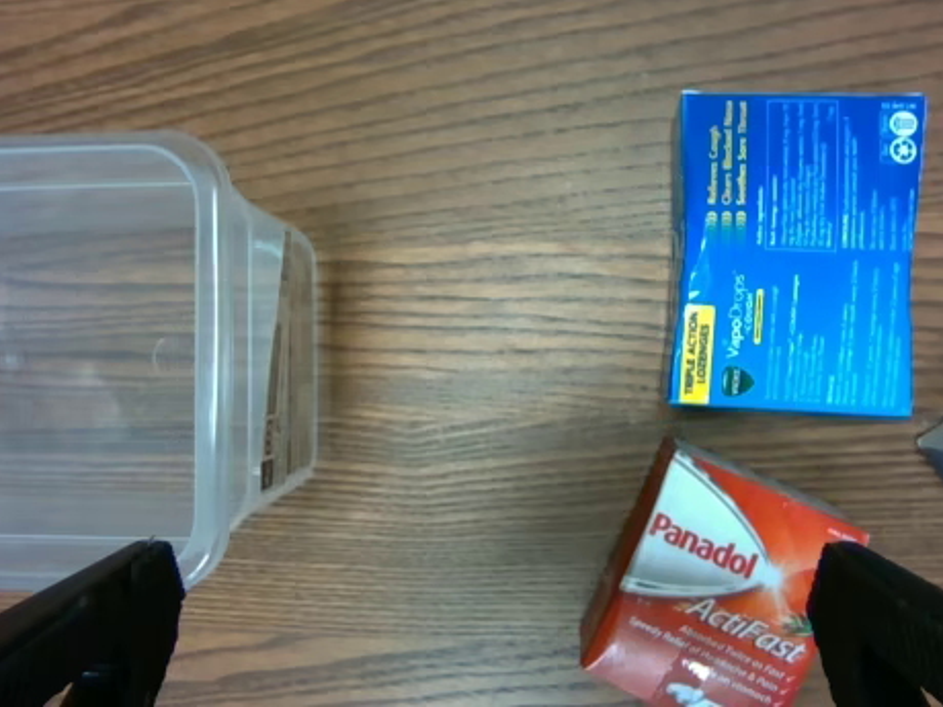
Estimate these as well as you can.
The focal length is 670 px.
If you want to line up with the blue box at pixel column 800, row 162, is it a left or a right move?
Pretty sure it's right.

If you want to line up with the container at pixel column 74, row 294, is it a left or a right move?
Pretty sure it's left.

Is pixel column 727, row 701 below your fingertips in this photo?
Yes.

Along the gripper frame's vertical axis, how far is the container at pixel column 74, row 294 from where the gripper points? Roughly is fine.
It's 0.04 meters down.

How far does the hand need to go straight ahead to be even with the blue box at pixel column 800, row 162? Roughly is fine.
Looks like 0.16 meters.

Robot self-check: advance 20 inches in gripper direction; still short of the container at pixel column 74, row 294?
No.

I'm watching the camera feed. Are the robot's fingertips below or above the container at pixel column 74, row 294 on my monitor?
In the photo, the robot's fingertips are below the container at pixel column 74, row 294.

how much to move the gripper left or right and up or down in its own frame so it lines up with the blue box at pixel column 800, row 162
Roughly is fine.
It's 0.11 meters right and 0.03 meters up in the gripper's frame.

